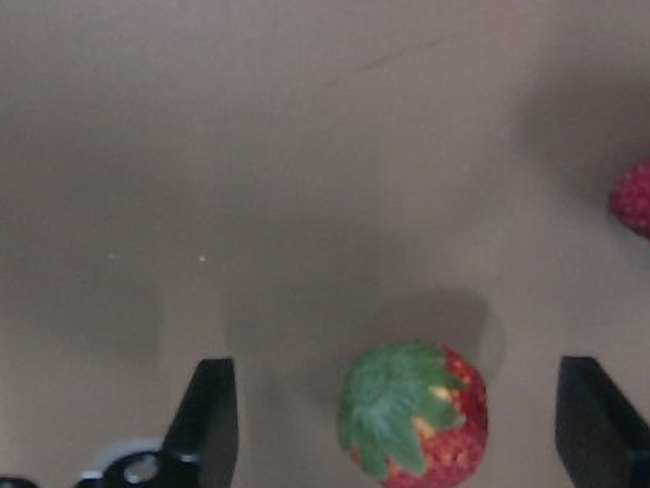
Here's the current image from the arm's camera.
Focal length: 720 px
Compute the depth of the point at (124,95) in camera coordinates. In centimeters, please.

14.2 cm

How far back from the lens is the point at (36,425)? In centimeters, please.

17.6 cm

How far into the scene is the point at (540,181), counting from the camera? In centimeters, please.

14.7 cm

